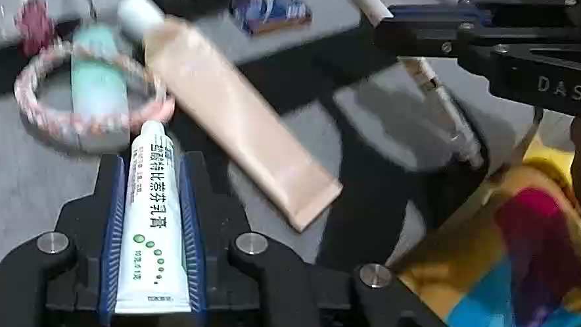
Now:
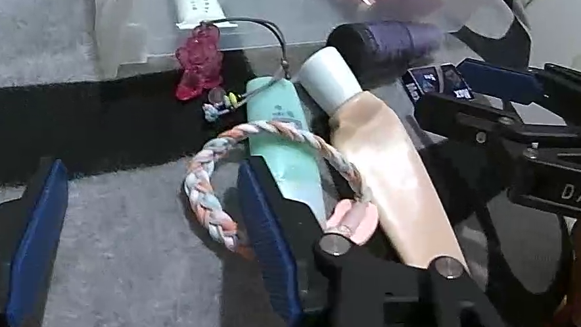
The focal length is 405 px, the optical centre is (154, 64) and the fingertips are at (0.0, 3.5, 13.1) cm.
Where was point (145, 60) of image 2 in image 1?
[4, 36]
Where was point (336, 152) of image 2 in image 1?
[130, 63]
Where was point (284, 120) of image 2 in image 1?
[91, 48]
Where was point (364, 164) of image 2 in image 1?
[169, 71]
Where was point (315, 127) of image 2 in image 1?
[130, 54]
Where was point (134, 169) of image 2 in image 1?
out of view
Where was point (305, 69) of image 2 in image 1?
[119, 14]
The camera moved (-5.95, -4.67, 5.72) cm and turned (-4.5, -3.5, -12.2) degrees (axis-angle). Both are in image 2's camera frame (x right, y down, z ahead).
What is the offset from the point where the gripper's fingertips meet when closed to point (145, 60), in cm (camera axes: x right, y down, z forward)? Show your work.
Same point in image 1: (4, 36)
Lens distortion: too large to triangulate
Depth by eye ≈ 15.3 cm
Right of the camera = (x − centre x) × depth / focal length = (145 − 154) × 15.3 / 405 = -0.3 cm
Down from the camera = (y − centre y) × depth / focal length = (60 − 64) × 15.3 / 405 = -0.2 cm
Offset = (right, down, depth) − fingertips = (-0.3, -0.2, 15.3) − (0.0, 3.5, 13.1) = (-0.3, -3.7, 2.2) cm
Would the fingertips close on that exact spot? no
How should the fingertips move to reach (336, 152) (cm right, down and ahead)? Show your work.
Same point in image 1: (130, 63)
Lens distortion: too large to triangulate
Depth by eye ≈ 12.9 cm
Right of the camera ≈ 6.3 cm
Down from the camera ≈ 3.1 cm
Offset = (right, down, depth) − fingertips = (6.3, 3.1, 12.9) − (0.0, 3.5, 13.1) = (6.3, -0.4, -0.2) cm
Would the fingertips close on that exact spot? no
